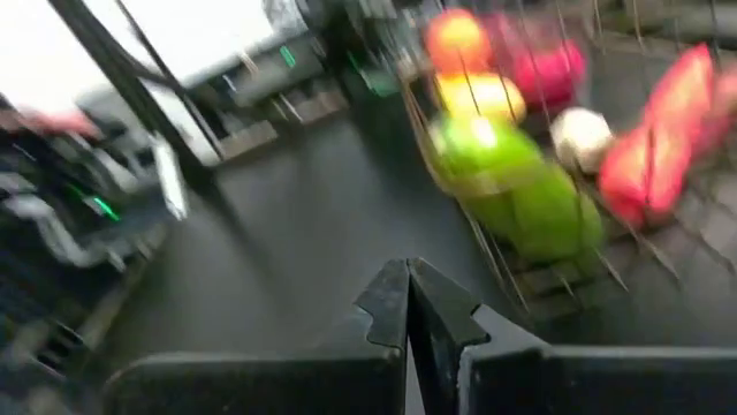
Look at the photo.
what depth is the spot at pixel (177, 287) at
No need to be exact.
43 cm
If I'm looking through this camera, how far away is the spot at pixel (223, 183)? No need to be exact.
66 cm
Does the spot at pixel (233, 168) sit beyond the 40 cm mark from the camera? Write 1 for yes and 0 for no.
1
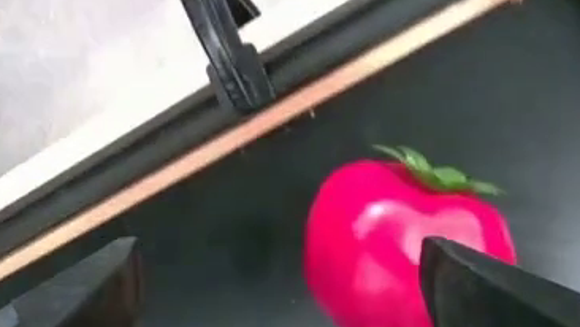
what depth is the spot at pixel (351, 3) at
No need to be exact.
23 cm
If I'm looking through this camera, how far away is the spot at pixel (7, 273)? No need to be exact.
28 cm
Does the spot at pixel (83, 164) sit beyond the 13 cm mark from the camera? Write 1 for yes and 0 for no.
1
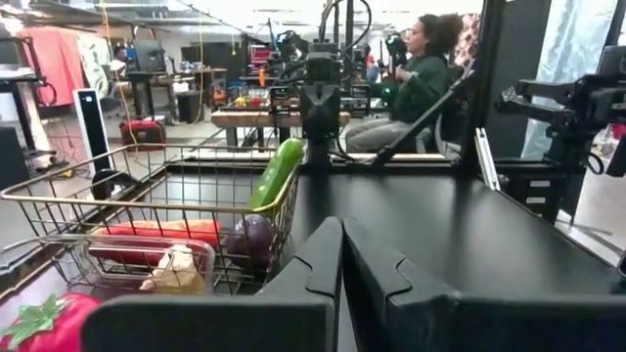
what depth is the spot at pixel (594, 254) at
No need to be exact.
43 cm
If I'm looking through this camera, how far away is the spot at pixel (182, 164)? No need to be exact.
78 cm
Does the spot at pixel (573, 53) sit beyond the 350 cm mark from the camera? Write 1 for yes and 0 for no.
0
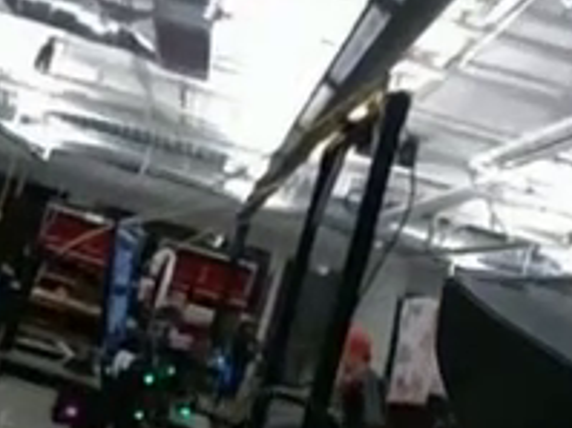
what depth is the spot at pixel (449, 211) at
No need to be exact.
560 cm
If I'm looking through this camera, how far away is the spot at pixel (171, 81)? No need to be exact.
546 cm
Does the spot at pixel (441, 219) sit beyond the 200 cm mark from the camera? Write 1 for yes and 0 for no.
1
